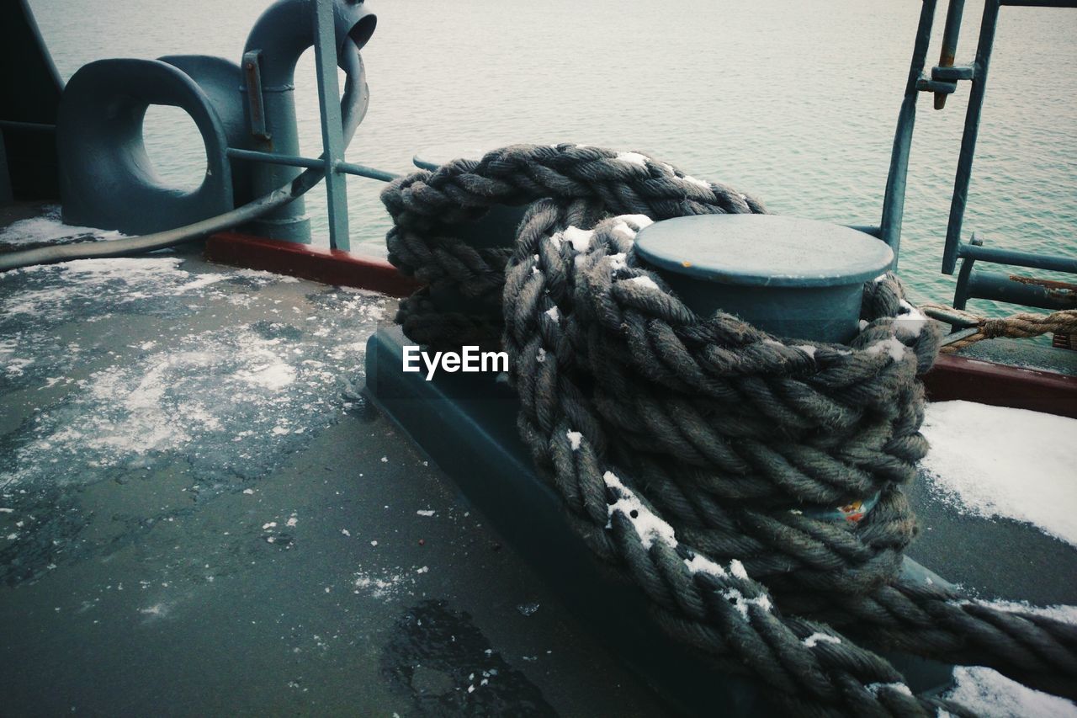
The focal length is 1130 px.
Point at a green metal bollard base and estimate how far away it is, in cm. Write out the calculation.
Position in the image: (547, 534)
Edges: (366, 365), (771, 710)
Size in the image = sqrt((771 - 366)^2 + (710 - 365)^2) = 532 px
Physical size: about 75.0 cm
Depth = focal length * physical size / size in the image = 1130 * 75.0 / 532 = 159.3 cm
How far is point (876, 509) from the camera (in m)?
1.383
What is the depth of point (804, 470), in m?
1.313
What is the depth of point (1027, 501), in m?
1.812
